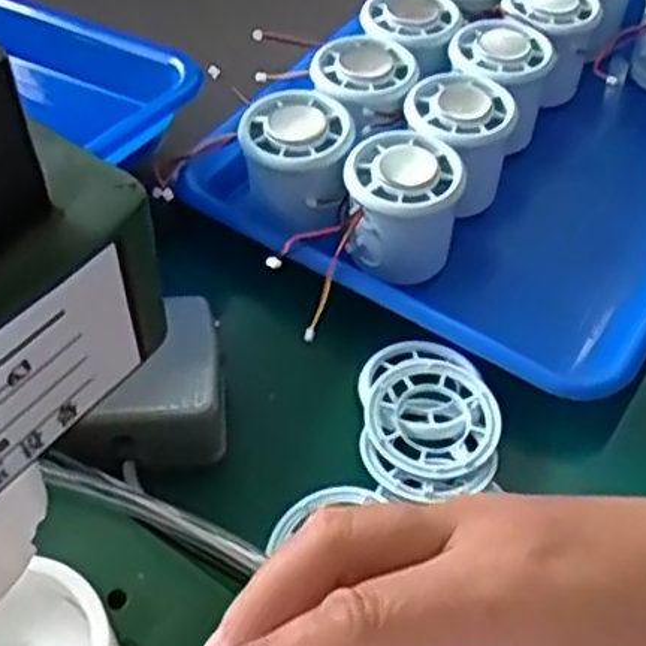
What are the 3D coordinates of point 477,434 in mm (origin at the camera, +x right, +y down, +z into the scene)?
(66, 48, 388)

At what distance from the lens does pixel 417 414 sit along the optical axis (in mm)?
394

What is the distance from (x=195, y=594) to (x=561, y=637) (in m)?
0.135

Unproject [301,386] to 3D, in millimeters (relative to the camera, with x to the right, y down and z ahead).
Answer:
(-10, 29, 416)

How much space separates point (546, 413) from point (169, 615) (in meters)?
0.196

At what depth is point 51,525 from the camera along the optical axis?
1.043 ft

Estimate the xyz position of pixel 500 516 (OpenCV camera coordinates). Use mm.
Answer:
(46, 50, 232)

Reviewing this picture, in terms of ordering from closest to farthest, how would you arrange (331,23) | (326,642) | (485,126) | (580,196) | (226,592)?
(326,642) < (226,592) < (485,126) < (580,196) < (331,23)

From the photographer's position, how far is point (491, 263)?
479mm

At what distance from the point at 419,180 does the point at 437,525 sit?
0.227 meters

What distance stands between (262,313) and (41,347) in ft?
1.073

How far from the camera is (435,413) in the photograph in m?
0.395

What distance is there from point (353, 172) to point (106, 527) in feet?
0.656

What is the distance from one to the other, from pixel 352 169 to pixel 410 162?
28mm

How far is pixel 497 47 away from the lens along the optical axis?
19.27 inches

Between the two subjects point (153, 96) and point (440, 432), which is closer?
point (440, 432)

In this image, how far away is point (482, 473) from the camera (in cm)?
37.4

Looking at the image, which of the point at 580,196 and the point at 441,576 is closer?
the point at 441,576

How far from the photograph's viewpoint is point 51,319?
0.134 meters

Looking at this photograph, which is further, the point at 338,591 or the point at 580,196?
the point at 580,196

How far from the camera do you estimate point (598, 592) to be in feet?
0.720

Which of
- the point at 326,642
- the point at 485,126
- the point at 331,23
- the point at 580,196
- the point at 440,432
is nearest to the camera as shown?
the point at 326,642

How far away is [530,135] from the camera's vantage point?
20.90 inches
